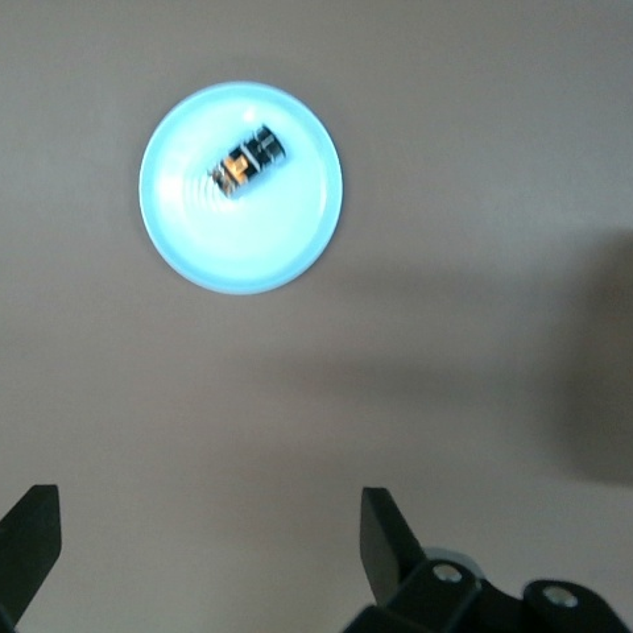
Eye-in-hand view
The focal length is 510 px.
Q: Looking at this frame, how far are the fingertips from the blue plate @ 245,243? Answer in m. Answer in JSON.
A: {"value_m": 0.353}
